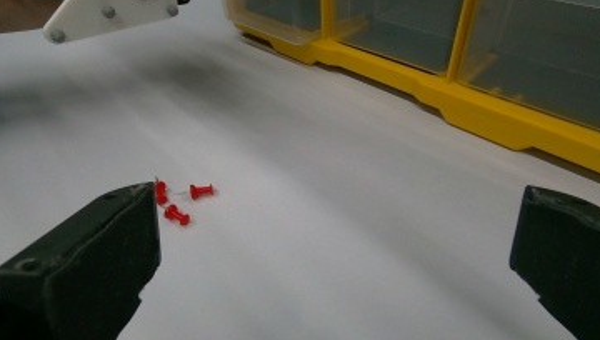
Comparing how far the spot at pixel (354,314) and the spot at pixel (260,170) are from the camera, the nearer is the spot at pixel (354,314).
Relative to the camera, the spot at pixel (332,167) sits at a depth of 23.4cm.
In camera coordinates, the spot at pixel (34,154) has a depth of 26.9cm.
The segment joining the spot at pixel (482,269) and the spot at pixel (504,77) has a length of 12.7cm.
